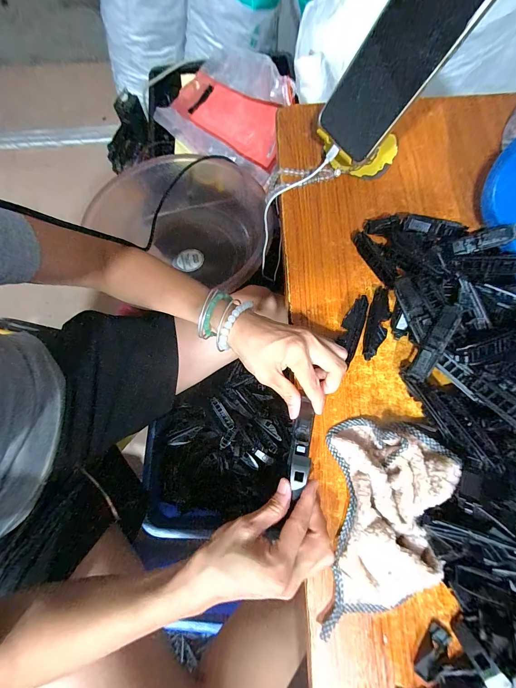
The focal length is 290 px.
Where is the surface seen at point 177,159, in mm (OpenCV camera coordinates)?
(-173, -395, 616)

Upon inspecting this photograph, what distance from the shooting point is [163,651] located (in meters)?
0.316

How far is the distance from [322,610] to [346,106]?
0.520 m

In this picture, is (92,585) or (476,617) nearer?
(476,617)

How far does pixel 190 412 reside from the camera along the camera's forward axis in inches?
24.04

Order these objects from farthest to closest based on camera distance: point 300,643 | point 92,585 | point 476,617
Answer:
point 300,643 > point 92,585 > point 476,617

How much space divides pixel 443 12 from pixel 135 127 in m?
0.951

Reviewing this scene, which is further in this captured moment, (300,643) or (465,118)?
(465,118)

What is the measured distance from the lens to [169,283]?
32.3 cm

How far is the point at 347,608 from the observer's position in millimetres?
256

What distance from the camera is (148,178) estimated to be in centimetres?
63.0

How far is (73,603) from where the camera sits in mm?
256

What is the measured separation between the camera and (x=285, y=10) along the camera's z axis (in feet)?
2.469

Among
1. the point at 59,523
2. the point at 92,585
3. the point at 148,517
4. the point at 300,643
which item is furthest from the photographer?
the point at 148,517

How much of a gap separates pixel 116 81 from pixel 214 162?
2.661 ft

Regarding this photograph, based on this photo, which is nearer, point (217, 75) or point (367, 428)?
point (367, 428)

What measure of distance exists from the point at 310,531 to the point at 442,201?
0.404m

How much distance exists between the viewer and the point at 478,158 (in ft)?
1.219

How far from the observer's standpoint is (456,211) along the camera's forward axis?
0.357 m

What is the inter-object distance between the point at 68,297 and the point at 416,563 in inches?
47.34

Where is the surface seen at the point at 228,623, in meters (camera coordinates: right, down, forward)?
(-0.035, 0.335, 0.345)

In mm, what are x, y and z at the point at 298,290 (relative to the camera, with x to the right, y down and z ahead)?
(47, -63, 335)

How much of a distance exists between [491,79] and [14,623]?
1037 millimetres
